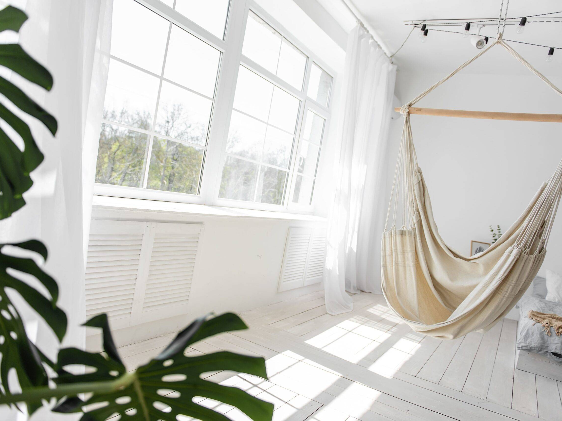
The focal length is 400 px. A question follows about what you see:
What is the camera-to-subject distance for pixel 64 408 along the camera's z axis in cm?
35

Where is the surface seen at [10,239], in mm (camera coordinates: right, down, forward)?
(-768, 82, 1131)

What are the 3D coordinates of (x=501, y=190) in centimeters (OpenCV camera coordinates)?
(232, -21, 431)

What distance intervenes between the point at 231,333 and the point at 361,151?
2.21 m

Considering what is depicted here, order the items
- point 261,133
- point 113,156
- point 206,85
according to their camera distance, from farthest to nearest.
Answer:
point 261,133 > point 206,85 > point 113,156

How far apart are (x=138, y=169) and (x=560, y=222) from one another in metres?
4.01

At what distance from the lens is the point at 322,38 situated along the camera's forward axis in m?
3.56

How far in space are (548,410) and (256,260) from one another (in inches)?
75.1

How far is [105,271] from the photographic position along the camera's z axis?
1.84 metres

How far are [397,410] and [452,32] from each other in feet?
10.5

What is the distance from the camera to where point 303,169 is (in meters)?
4.10

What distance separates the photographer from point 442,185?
15.0 ft

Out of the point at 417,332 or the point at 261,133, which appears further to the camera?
the point at 261,133

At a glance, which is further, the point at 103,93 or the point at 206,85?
the point at 206,85

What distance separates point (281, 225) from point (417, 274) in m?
1.19

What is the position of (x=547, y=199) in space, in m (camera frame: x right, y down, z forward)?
(1.36, -0.05, 2.11)

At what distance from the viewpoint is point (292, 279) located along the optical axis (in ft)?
11.6

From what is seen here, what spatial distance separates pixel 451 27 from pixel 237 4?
1.95 metres

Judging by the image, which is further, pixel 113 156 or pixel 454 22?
pixel 454 22

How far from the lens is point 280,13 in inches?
124

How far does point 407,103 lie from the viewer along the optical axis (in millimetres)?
2408

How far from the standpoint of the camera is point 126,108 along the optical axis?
2.17 meters

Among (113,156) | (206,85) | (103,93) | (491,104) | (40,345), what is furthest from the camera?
(491,104)
